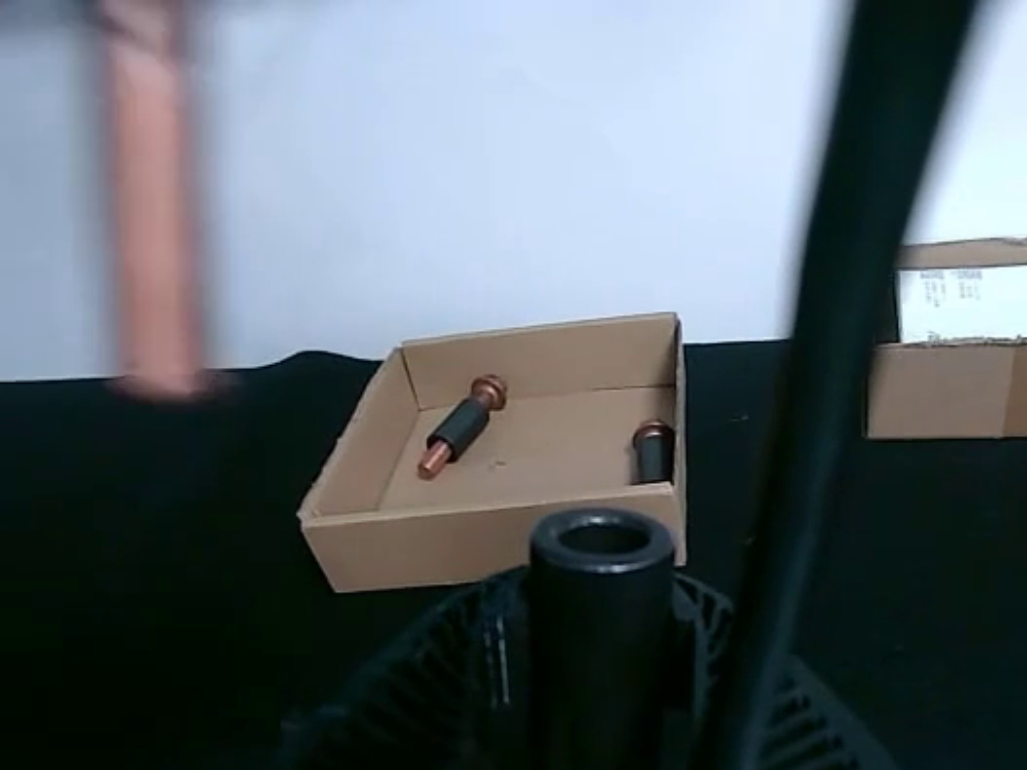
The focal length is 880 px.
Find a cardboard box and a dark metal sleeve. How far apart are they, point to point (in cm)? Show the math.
Cardboard box: at (382, 527), depth ≈ 31.9 cm
Dark metal sleeve: at (599, 593), depth ≈ 10.7 cm
Difference across the image ≈ 8.2 cm
Depth difference = 31.9 − 10.7 = 21.2 cm
Total distance = √(difference across the image² + depth difference²) = √(8.2² + 21.2²) = 22.7 cm
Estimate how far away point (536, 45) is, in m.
0.42
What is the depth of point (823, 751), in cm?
9.0
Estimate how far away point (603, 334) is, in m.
0.43
